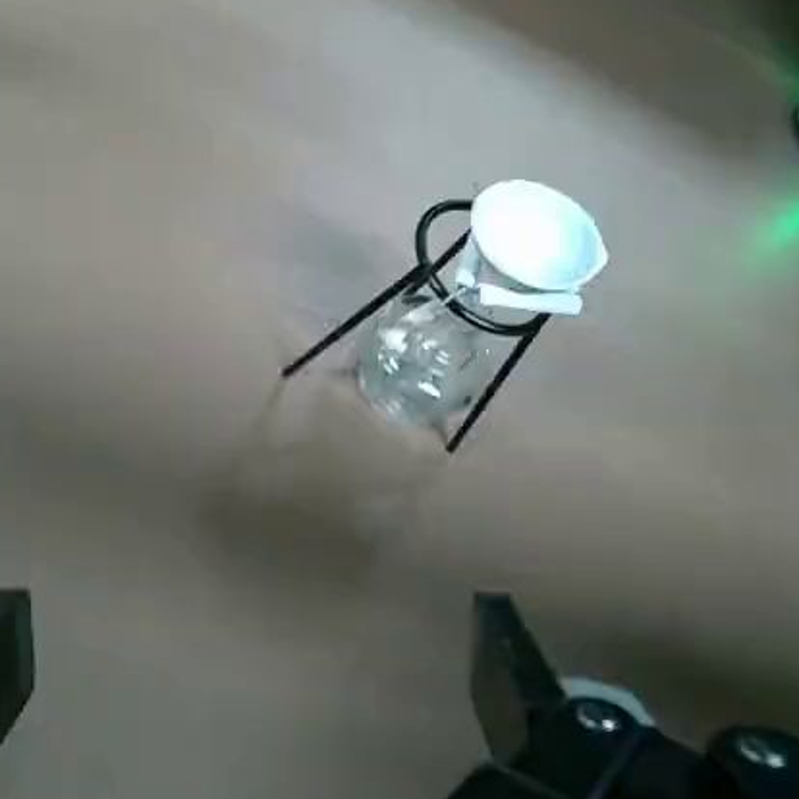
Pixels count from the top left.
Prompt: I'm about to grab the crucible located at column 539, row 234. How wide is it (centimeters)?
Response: 6.6

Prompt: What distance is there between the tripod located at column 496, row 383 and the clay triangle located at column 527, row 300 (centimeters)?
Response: 7.2

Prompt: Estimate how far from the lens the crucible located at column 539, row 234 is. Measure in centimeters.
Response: 35.8

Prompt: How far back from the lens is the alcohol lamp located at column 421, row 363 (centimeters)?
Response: 45.7

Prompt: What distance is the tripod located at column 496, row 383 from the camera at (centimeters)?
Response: 41.9

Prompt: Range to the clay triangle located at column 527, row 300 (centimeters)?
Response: 36.1

